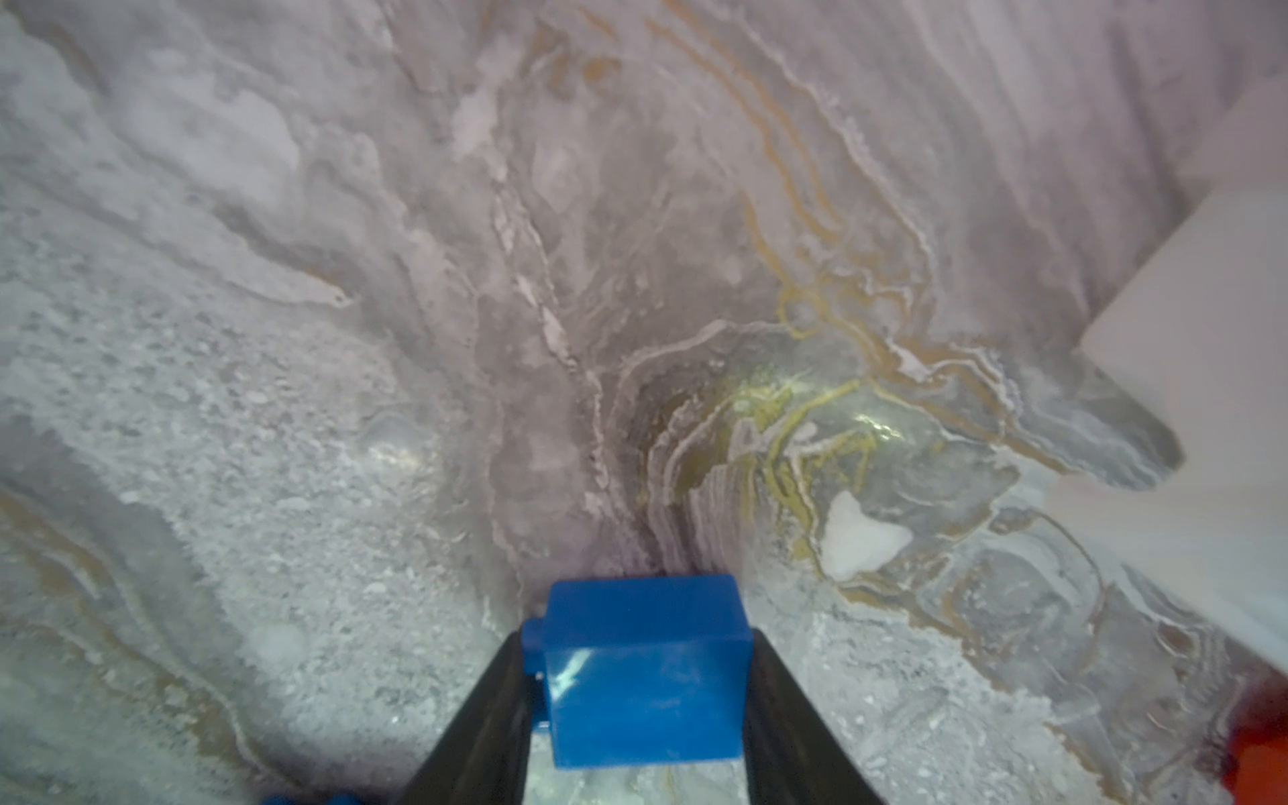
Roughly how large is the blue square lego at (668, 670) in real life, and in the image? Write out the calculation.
True span ≈ 3.7 cm
Edge pixels: (544, 676), (748, 667)
Span in pixels = √((748 - 544)² + (676 - 667)²) = 204 px
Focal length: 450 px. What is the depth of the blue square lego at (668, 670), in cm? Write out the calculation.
Depth = focal length × true span / span in pixels = 450 × 3.7 / 204 = 8.2 cm
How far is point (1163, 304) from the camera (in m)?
0.080
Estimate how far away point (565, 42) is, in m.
0.064
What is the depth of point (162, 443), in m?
0.081
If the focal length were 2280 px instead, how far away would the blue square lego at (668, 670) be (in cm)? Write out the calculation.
Depth = focal length × true span / span in pixels = 2280 × 3.7 / 204 = 41.4 cm
